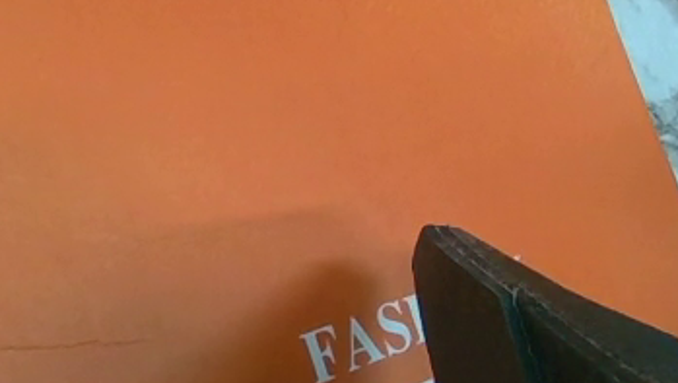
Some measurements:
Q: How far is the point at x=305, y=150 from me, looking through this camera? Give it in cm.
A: 15.7 centimetres
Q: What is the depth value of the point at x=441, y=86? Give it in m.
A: 0.179 metres
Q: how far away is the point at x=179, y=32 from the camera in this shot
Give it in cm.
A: 14.8 centimetres
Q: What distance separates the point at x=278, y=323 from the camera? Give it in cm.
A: 14.5 centimetres
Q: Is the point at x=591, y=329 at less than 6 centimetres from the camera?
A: No
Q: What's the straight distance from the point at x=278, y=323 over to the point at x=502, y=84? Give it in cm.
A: 7.7 centimetres
